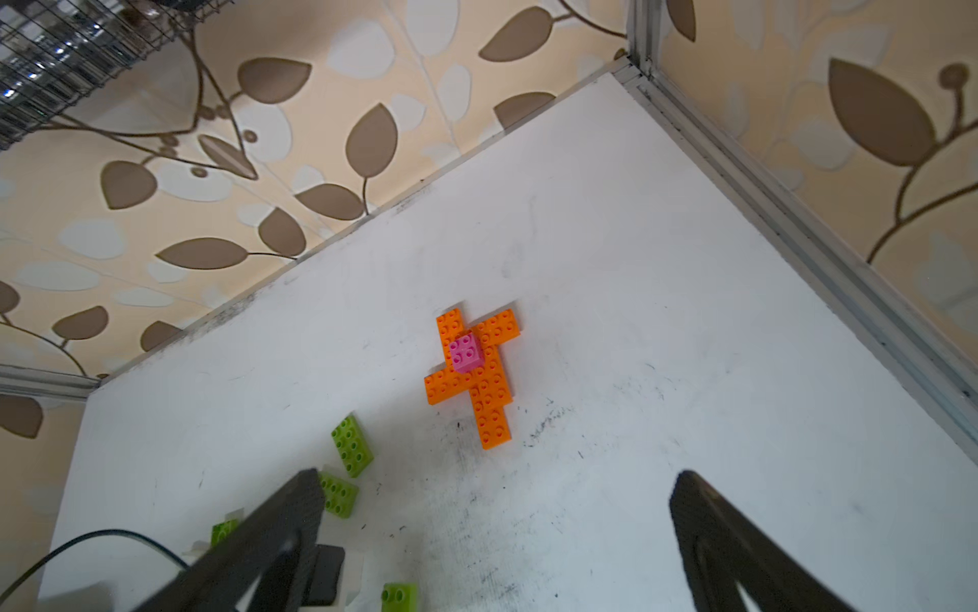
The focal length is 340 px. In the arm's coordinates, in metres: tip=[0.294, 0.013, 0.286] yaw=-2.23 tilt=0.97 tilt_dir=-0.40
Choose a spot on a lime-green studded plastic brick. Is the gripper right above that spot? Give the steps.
Lime-green studded plastic brick: at (348, 434)
Where the gripper would land: (600, 486)
Offset right in the picture ≈ -0.307 m
Offset up in the picture ≈ 0.052 m
Picture right, in the arm's axes = (cos(yaw), sin(yaw)) = (cos(-2.23), sin(-2.23)) = (-0.612, -0.790)
Picture up, in the arm's axes = (-sin(yaw), cos(yaw)) = (0.790, -0.612)
Move = offset right × picture right + offset up × picture up = -0.307 × (-0.612, -0.790) + 0.052 × (0.790, -0.612) = (0.229, 0.211) m
Target = tip + move = (0.294, 0.013) + (0.229, 0.211) = (0.523, 0.224) m
Distance to move = √(0.229² + 0.211²) = 0.311 m
Lined up (within 0.02 m)? 0.311 ≥ 0.02, so no
